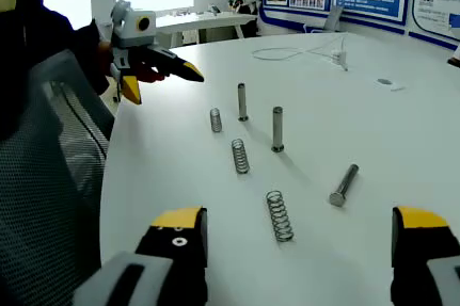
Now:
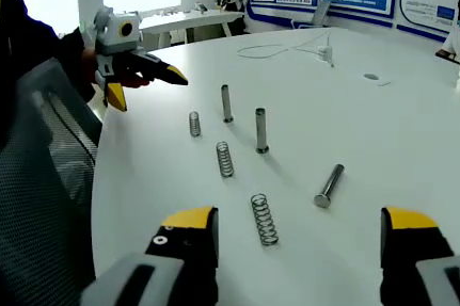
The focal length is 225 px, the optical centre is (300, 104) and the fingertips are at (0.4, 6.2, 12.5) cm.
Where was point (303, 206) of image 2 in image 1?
[318, 204]
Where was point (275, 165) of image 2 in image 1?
[291, 164]
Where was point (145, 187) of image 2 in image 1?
[157, 181]
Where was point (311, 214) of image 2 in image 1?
[325, 212]
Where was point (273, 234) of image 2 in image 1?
[288, 230]
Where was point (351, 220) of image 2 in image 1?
[365, 219]
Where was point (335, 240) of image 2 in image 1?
[349, 238]
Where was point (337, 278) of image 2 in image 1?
[348, 277]
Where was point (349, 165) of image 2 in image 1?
[363, 165]
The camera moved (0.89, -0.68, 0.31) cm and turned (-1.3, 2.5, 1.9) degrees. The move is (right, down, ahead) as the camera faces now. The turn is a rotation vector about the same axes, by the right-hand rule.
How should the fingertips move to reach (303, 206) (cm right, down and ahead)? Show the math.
In image 1: (318, 204)
Lens distortion: small
With the camera's turn undone = (318, 204) rotated by (1.3, -2.5, -1.9) degrees = (311, 197)
Shift in y = 197 - 206 = -9 px, too small to triangulate
Depth ≈ 20.8 cm
Right of the camera ≈ 0.3 cm
Down from the camera ≈ 10.2 cm
Offset = (right, down, depth) - fingertips = (0.3, 10.2, 20.8) - (0.4, 6.2, 12.5) = (-0.1, 4.0, 8.3) cm
Between the fingers? no
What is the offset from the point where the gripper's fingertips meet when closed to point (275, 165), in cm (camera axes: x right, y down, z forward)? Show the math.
In image 1: (291, 164)
Lens distortion: small
With the camera's turn undone = (291, 164) rotated by (1.3, -2.5, -1.9) degrees = (283, 159)
Shift in x = 283 - 275 = 8 px, too small to triangulate
Depth ≈ 25.9 cm
Right of the camera ≈ -3.0 cm
Down from the camera ≈ 7.3 cm
Offset = (right, down, depth) - fingertips = (-3.0, 7.3, 25.9) - (0.4, 6.2, 12.5) = (-3.4, 1.1, 13.4) cm
Between the fingers? no
